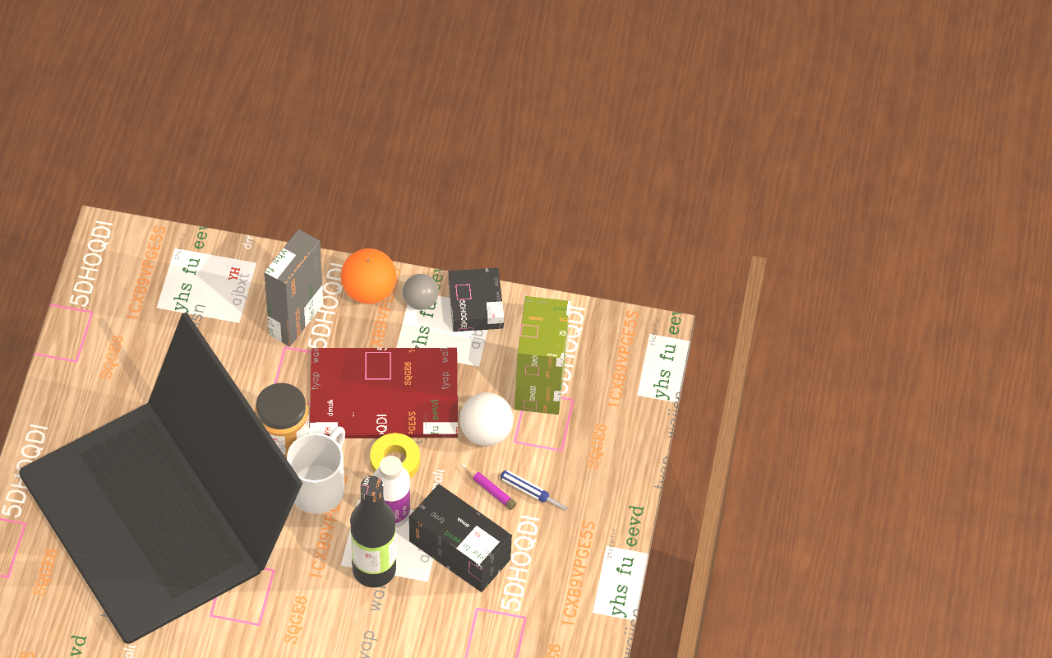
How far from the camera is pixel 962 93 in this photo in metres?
5.684

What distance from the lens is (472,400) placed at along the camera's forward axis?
4.334 m

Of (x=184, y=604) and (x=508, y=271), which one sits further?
(x=508, y=271)

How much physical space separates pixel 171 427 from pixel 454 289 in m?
0.453

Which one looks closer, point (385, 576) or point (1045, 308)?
point (385, 576)

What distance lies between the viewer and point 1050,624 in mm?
5120

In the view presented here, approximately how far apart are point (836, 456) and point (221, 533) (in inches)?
54.13

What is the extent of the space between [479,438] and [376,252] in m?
0.326

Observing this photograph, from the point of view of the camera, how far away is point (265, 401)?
4.269 m

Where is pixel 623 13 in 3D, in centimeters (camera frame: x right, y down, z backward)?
(17.9, -58.0, -575.7)

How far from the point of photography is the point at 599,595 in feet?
13.959

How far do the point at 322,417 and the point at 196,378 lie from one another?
0.210 meters

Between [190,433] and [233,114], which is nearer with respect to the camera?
[190,433]

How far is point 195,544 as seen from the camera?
4265 millimetres

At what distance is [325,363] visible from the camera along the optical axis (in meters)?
4.424

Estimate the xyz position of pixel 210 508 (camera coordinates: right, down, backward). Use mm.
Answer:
(-433, 247, -4294)

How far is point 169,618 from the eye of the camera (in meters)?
4.205
